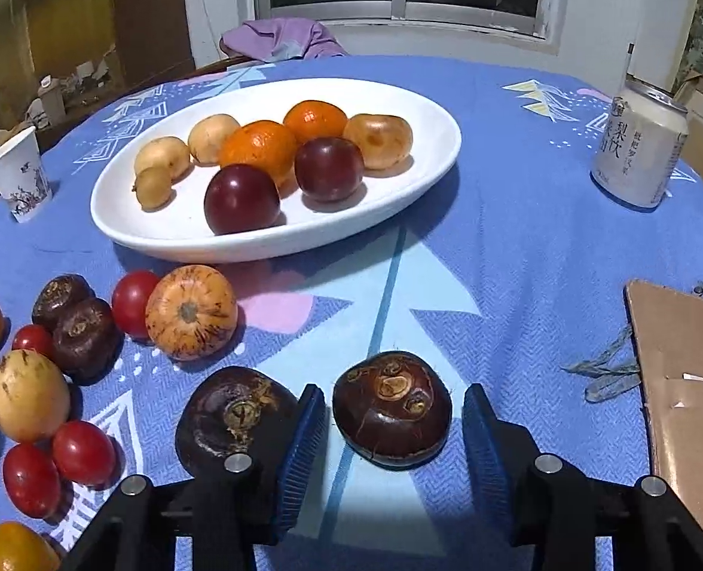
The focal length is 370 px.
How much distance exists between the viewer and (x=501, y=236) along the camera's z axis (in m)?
0.195

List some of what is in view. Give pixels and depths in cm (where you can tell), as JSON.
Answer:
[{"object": "drink can", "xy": [639, 147], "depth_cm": 18.5}, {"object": "water chestnut", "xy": [392, 408]}]

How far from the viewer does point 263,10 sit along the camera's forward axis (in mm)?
1155

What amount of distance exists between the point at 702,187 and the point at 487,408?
35.3 centimetres

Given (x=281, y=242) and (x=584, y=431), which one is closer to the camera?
(x=584, y=431)

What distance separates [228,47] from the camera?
3.072ft

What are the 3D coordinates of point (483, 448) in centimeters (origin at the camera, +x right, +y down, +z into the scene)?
(3.3, 4.2, 8.4)

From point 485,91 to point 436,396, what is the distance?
40.5 centimetres

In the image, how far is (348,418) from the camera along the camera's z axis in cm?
11.0

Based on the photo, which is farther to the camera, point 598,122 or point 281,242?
point 598,122

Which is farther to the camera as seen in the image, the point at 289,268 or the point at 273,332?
the point at 289,268

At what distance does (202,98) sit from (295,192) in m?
0.333

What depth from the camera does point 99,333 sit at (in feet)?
0.475

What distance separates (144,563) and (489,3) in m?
1.550

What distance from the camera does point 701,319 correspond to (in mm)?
133

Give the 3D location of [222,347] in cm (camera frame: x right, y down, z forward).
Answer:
(-5.7, 2.6, 15.4)

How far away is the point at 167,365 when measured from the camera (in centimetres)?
14.9

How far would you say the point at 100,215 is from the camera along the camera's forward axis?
177 millimetres
